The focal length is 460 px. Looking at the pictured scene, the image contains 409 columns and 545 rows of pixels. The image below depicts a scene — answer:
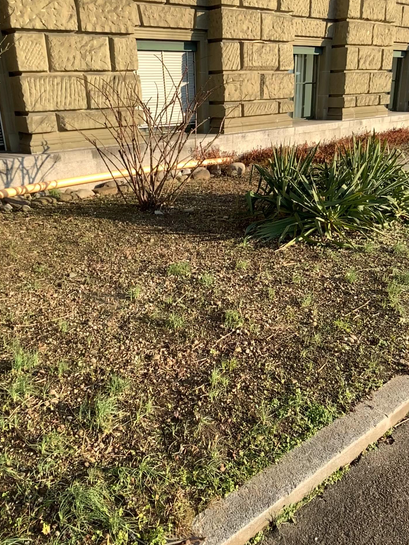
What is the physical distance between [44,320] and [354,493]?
2031mm

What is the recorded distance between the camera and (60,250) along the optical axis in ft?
13.5

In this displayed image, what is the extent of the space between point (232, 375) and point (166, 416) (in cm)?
47

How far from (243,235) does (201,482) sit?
9.83 ft

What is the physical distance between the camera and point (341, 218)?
459 cm

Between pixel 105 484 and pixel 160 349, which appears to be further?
pixel 160 349

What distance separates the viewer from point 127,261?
3.93 meters

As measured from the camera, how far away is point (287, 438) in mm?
2032

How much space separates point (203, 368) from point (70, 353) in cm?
75

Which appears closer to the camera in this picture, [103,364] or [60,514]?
[60,514]

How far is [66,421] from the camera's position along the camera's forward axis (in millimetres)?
2087

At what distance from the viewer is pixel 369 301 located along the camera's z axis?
3.22 m

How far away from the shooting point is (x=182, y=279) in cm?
360

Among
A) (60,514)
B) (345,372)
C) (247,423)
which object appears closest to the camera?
(60,514)

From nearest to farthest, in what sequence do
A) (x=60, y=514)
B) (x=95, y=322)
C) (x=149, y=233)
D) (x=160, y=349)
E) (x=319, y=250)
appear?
(x=60, y=514), (x=160, y=349), (x=95, y=322), (x=319, y=250), (x=149, y=233)

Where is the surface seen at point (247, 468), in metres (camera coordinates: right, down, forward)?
(0.17, 0.79, 1.87)

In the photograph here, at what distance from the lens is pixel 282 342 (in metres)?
2.76

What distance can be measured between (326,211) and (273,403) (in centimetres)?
275

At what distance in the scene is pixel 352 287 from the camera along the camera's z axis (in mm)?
3415

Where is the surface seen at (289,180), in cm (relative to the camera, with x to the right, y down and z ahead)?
(87, -94, 477)

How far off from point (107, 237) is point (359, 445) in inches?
123

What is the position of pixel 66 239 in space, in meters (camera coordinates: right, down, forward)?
(-1.31, -0.31, 4.40)

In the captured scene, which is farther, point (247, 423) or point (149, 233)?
point (149, 233)
